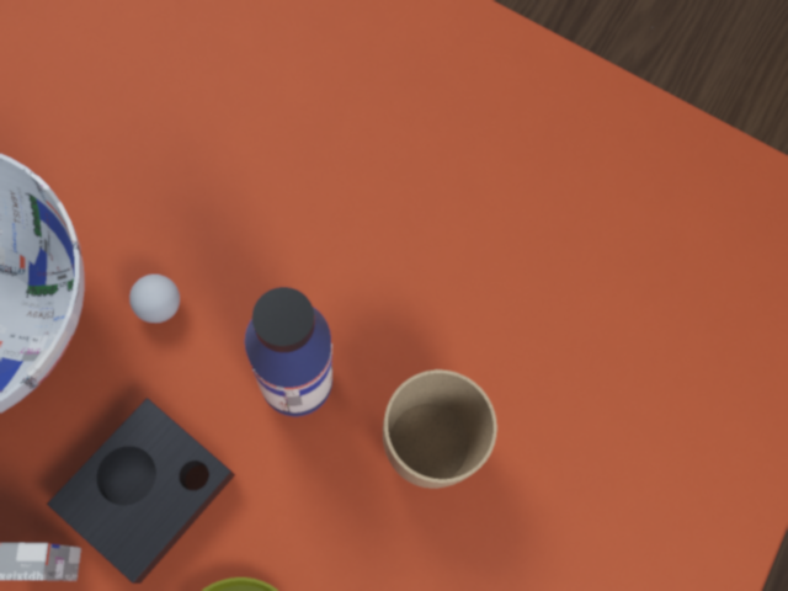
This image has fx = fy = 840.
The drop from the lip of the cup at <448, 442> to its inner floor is 64 millimeters.
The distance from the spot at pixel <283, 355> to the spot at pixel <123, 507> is 152 millimeters.
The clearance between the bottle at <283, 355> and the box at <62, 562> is 137 millimeters.
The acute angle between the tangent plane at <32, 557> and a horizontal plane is 0 degrees.
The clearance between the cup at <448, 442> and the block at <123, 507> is 91 millimeters.
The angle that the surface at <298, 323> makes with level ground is 0 degrees.
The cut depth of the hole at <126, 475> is 14 millimeters.
